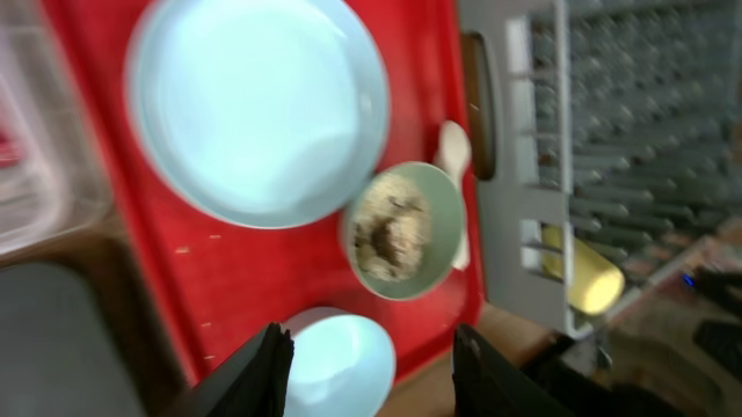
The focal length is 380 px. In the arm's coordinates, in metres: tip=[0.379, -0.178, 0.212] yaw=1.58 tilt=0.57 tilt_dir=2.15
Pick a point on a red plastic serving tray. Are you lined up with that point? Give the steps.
Red plastic serving tray: at (235, 277)
Spot straight below the gripper: (233, 214)
Gap right in the image ≈ 0.002 m
Gap up in the image ≈ -0.053 m
Image right, in the arm's axes = (cos(yaw), sin(yaw)) = (cos(1.58), sin(1.58)) = (-0.009, 1.000)
Image up, in the arm's axes = (-sin(yaw), cos(yaw)) = (-1.000, -0.009)
Move = gap right · image right + gap up · image up = 0.002 · (-0.009, 1.000) + (-0.053) · (-1.000, -0.009) = (0.053, 0.002) m
New position = tip + move = (0.379, -0.178) + (0.053, 0.002) = (0.432, -0.176) m
Distance to move = √(0.053² + 0.002²) = 0.053 m
Lined up (within 0.02 m)? 0.053 ≥ 0.02, so no
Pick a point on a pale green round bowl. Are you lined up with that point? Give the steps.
Pale green round bowl: at (431, 180)
Spot straight below the gripper: (233, 214)
Gap right in the image ≈ 0.170 m
Gap up in the image ≈ 0.021 m
Image right, in the arm's axes = (cos(yaw), sin(yaw)) = (cos(1.58), sin(1.58)) = (-0.009, 1.000)
Image up, in the arm's axes = (-sin(yaw), cos(yaw)) = (-1.000, -0.009)
Move = gap right · image right + gap up · image up = 0.170 · (-0.009, 1.000) + 0.021 · (-1.000, -0.009) = (-0.023, 0.170) m
New position = tip + move = (0.379, -0.178) + (-0.023, 0.170) = (0.356, -0.008) m
Distance to move = √((-0.023)² + 0.170²) = 0.172 m
Lined up (within 0.02 m)? 0.172 ≥ 0.02, so no
